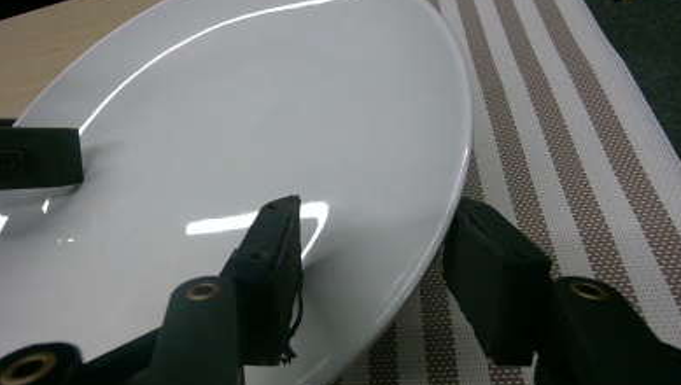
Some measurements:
Operator: What depth does the camera see the plate at (259, 121) at? Give it in centimetres.
Robot: 14.2 centimeters.
Operator: Which is the more distant of the surface at (233, 149) and the surface at (583, 111)?
Robot: The surface at (583, 111).
Operator: How far back from the lens is the surface at (11, 195)? Give it in centimetres.
Robot: 15.8 centimeters.
Operator: Which object has the greater depth, the surface at (107, 280) or the surface at (351, 312)?
Robot: The surface at (107, 280).
Operator: How much distance separates the camera from the surface at (384, 139)? Give it in centimetres.
Robot: 10.0 centimeters.
Operator: how far away is the surface at (28, 207) from the camera in this shot
Give it in centimetres.
Robot: 15.3 centimeters.
